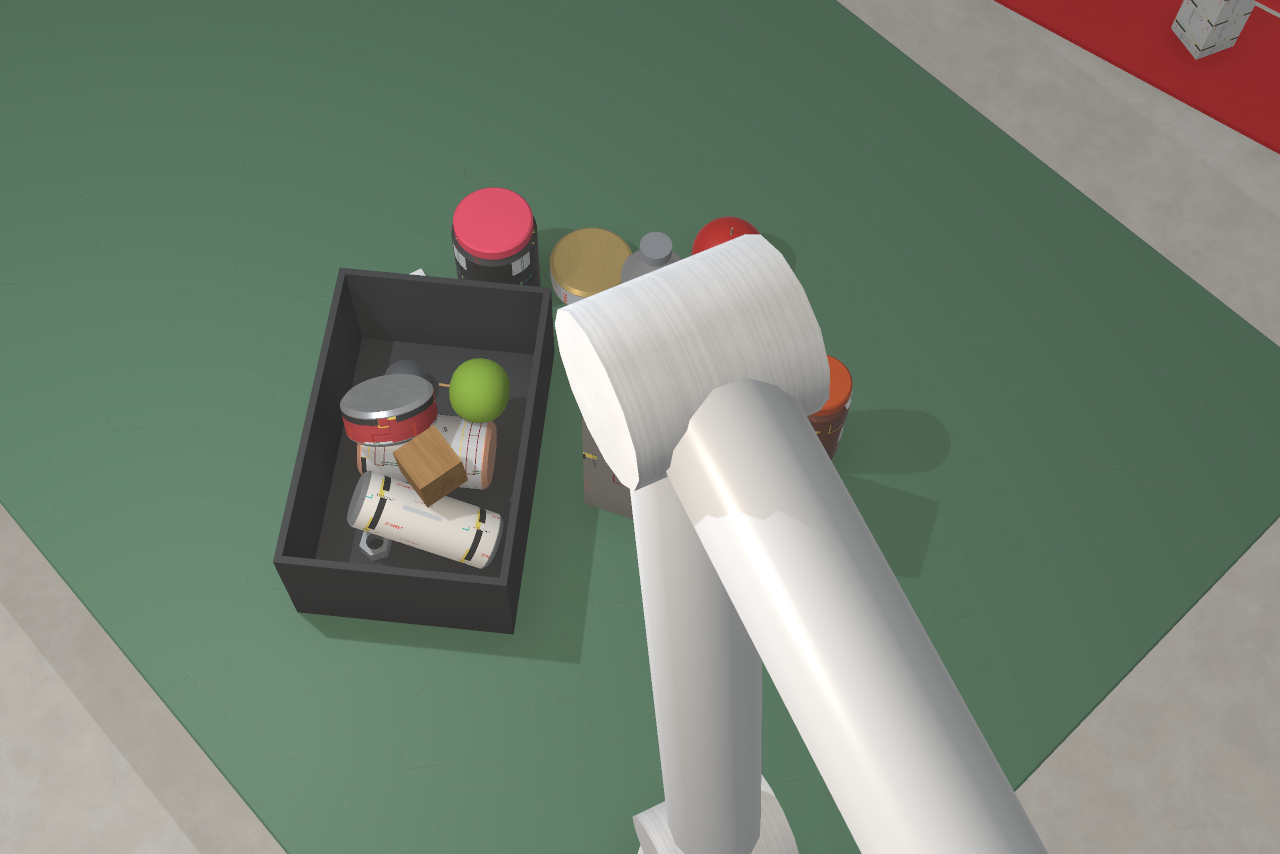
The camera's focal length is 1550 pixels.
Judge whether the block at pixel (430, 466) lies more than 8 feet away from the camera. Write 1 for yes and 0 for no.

0

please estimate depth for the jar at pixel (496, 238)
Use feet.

It's roughly 4.8 feet from the lens.

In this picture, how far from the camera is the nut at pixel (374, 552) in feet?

4.7 feet from the camera.

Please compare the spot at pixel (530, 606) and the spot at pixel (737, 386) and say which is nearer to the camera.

The spot at pixel (737, 386) sits closer.

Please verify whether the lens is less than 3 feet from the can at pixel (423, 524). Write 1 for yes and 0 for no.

0

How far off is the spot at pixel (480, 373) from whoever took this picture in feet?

I'd estimate 4.6 feet.

